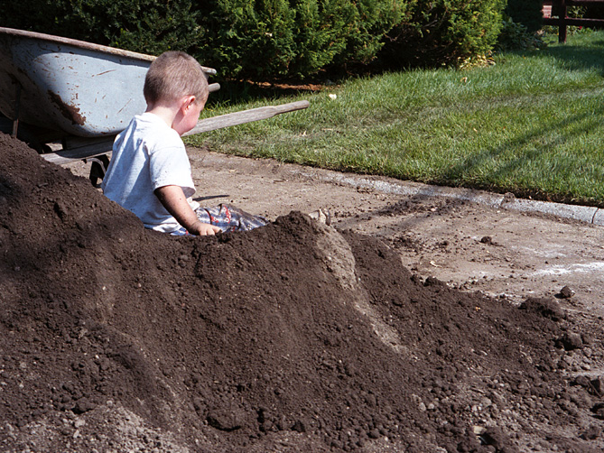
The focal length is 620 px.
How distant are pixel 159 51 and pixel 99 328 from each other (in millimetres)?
5678

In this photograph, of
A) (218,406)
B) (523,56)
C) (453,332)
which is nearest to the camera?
(218,406)

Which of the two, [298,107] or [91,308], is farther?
[298,107]

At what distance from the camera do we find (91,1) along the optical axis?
6.83 metres

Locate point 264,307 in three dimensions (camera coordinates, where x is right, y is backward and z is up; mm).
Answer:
(-149, -2512, -325)

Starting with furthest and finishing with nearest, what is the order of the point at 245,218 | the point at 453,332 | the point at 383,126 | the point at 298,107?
the point at 383,126
the point at 298,107
the point at 245,218
the point at 453,332

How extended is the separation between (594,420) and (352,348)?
3.15 feet

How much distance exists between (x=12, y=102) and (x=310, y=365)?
3.51 meters

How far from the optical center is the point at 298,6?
8234 millimetres

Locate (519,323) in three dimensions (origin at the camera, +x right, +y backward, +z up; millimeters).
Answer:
(1028, -2948, -458)

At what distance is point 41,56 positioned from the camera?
414cm

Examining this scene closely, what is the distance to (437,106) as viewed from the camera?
7888 millimetres

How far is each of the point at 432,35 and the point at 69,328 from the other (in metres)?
8.97

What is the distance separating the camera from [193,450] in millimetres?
2072

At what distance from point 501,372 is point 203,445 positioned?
1276mm

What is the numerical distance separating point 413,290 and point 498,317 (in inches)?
16.7

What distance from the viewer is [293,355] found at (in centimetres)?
243

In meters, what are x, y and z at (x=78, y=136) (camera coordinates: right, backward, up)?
(-1.70, -4.76, 0.69)

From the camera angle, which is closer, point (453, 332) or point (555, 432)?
point (555, 432)

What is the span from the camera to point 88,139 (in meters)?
4.77

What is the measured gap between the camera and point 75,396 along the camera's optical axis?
6.89 ft

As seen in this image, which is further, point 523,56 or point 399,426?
point 523,56

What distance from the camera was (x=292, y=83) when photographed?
33.6 feet
